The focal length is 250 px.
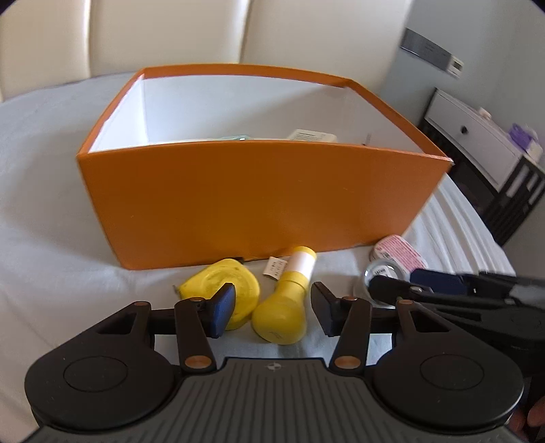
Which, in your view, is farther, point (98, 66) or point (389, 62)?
point (389, 62)

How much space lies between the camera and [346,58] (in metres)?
0.606

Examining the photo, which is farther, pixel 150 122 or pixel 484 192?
pixel 484 192

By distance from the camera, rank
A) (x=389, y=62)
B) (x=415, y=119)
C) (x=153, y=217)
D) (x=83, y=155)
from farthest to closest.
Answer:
(x=415, y=119) → (x=389, y=62) → (x=153, y=217) → (x=83, y=155)

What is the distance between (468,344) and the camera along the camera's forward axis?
5.5 centimetres

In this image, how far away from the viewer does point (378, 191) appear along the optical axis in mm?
192

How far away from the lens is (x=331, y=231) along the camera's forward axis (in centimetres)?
21.7

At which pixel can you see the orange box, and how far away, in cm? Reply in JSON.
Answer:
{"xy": [259, 201], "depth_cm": 16.9}

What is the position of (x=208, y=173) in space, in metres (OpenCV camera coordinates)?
(-0.037, -0.031, 0.142)

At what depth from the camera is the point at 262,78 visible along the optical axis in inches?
11.64

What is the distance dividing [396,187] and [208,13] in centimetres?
65.3

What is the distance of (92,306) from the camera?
0.159 m

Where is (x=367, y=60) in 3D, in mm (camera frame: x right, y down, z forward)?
(284, -503, 612)

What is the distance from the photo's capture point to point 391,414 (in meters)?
0.040

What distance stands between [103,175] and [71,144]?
30.7 centimetres

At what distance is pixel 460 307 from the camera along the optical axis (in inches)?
4.07

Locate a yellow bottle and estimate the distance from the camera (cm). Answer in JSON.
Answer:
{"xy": [284, 307], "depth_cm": 16.2}

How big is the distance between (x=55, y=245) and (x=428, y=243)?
41.9 cm

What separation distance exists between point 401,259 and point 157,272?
22.3 cm
